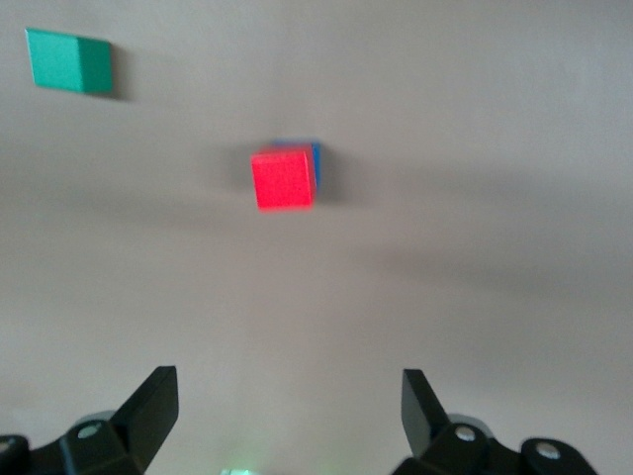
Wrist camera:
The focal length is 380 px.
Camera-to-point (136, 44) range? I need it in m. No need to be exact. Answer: It's 0.39 m away.
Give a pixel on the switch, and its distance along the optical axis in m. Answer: I can't answer that: there isn't a switch in the photo.
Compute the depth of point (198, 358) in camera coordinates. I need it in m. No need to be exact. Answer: Its depth is about 0.54 m.
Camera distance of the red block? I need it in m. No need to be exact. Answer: About 0.34 m.
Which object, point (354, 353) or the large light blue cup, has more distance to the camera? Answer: This image doesn't seem to have a large light blue cup in it.
